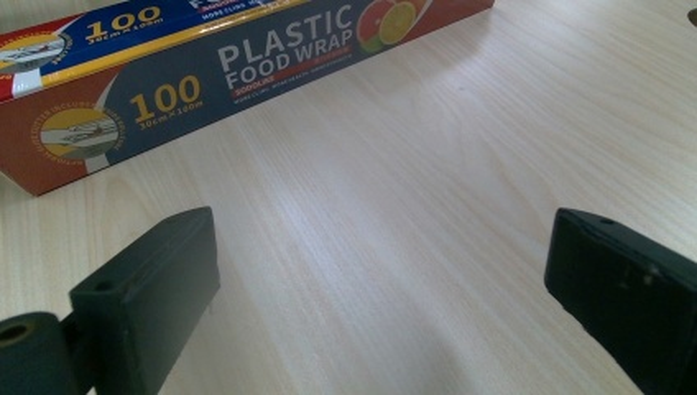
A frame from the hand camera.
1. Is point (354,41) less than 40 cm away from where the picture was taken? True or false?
True.
